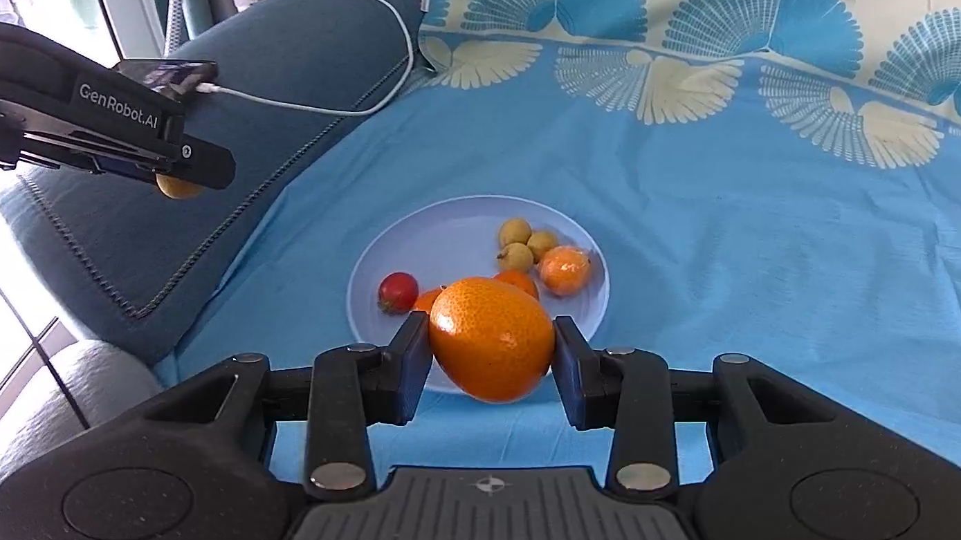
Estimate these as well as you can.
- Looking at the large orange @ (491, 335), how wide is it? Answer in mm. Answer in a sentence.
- The estimated width of the large orange @ (491, 335) is 32 mm.
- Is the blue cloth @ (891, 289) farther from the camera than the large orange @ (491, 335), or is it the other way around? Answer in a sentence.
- Of the blue cloth @ (891, 289) and the large orange @ (491, 335), the one farther from the camera is the blue cloth.
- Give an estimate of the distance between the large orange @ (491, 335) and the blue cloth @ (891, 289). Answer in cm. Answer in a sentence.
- From the large orange @ (491, 335) to the blue cloth @ (891, 289) it is 40.1 cm.
